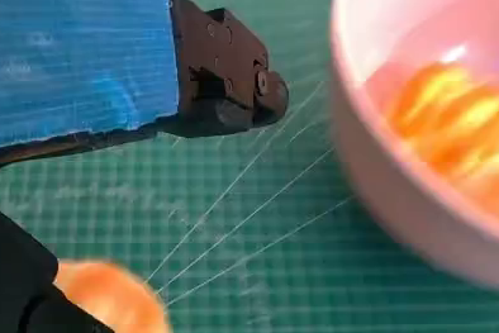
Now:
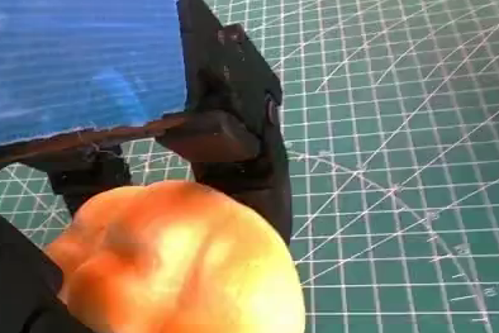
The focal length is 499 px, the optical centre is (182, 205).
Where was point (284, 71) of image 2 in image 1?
hidden
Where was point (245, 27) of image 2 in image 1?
hidden
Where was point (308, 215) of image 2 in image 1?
[166, 256]
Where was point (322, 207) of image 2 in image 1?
[176, 249]
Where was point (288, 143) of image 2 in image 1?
[153, 193]
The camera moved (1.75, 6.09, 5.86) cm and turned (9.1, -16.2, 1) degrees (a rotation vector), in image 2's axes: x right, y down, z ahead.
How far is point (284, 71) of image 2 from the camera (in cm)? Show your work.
In image 1: hidden, so can't triangulate
Depth ≈ 23.3 cm
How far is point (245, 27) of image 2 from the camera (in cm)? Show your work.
In image 1: hidden, so can't triangulate
Depth ≈ 26.5 cm
